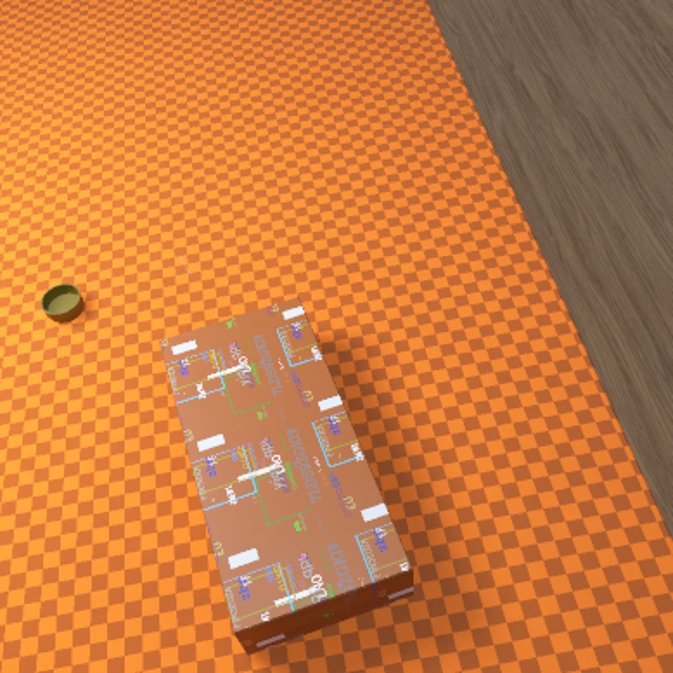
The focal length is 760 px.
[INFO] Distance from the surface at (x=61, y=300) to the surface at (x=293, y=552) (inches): 12.3
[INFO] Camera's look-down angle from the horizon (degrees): 52
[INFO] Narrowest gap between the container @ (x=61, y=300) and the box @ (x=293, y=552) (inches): 4.2
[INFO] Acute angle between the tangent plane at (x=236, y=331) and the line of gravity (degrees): 90
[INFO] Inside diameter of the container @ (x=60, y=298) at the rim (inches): 1.2
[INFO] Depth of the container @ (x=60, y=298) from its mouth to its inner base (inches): 0.4
